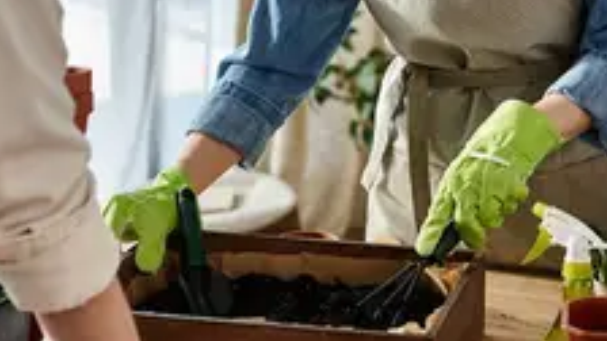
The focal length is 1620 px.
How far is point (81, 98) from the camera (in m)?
1.943
